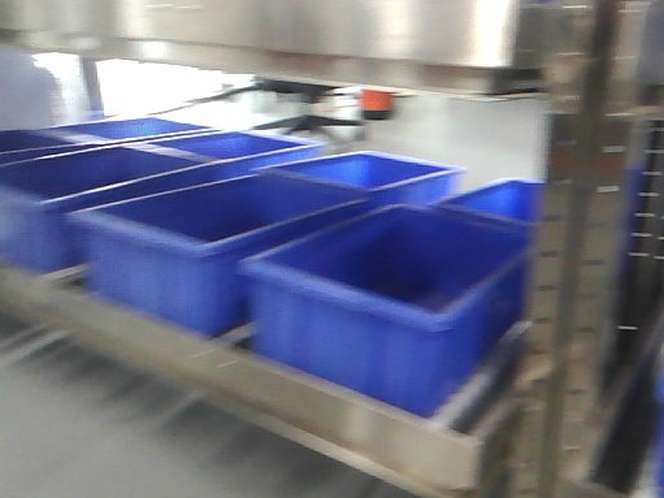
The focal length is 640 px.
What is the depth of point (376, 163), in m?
1.937
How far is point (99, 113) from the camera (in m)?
2.433
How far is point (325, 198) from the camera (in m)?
1.530
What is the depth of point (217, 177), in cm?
161.1
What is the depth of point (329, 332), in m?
1.002
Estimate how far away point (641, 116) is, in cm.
73.5
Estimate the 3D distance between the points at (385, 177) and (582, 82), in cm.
125.3
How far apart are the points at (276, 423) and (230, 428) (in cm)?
10.1
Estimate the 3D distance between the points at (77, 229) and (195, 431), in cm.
49.7
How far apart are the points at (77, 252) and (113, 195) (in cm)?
14.3
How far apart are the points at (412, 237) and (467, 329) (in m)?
0.524
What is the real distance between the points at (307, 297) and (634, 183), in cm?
52.2
